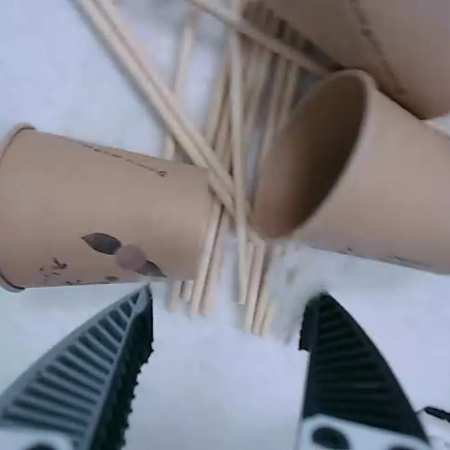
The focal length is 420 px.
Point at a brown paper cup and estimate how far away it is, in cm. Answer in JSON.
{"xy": [360, 180], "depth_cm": 14.5}
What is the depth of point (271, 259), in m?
0.234
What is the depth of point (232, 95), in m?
0.207
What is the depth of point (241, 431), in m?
0.272
